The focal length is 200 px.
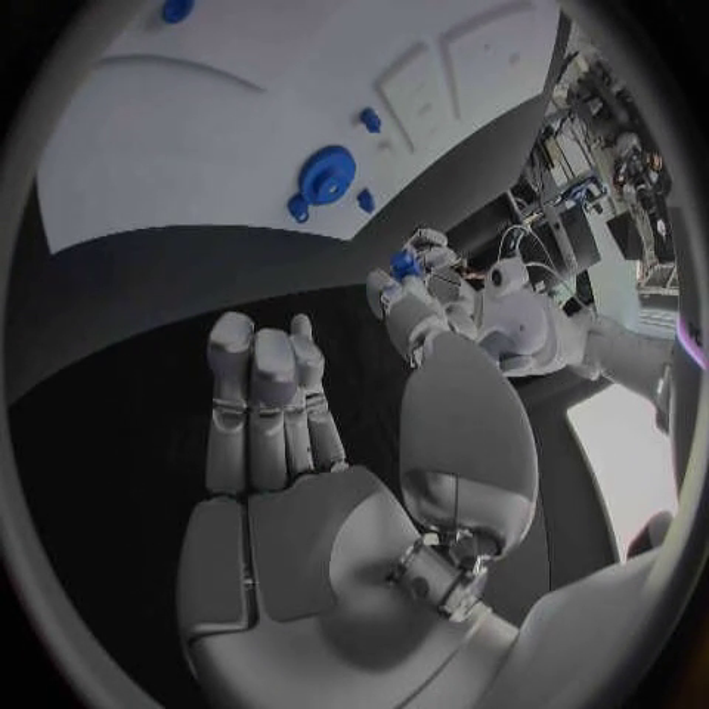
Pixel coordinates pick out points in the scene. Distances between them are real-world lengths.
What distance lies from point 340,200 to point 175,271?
20.9 cm

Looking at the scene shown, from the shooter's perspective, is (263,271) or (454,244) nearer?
(263,271)

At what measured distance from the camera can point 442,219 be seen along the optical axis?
46.5 cm

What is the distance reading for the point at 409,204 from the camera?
32.2 cm

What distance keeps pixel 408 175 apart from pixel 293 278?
252 millimetres

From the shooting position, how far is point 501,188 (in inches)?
15.84

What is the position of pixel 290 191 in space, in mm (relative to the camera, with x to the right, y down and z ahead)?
(-59, -131, 171)

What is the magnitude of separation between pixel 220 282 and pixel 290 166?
170 millimetres

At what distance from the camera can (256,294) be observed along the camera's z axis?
33.9 cm

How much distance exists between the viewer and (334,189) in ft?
0.578

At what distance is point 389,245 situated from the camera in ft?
1.561

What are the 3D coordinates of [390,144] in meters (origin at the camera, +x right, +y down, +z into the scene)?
(0.045, -0.183, 0.168)

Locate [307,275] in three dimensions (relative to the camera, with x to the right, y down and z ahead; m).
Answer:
(-0.084, -0.129, 0.393)

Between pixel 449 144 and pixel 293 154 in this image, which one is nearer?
pixel 293 154

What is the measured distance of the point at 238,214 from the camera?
0.160m

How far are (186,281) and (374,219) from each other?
302mm

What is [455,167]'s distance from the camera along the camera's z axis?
255 mm

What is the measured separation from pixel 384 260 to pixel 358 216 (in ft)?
1.025

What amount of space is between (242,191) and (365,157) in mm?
129

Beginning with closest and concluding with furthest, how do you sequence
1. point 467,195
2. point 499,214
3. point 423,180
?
point 423,180 < point 467,195 < point 499,214

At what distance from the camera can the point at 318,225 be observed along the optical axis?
9.96 inches

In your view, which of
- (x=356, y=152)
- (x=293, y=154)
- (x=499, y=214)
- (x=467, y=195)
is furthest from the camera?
(x=499, y=214)

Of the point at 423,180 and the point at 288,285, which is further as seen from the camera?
the point at 288,285
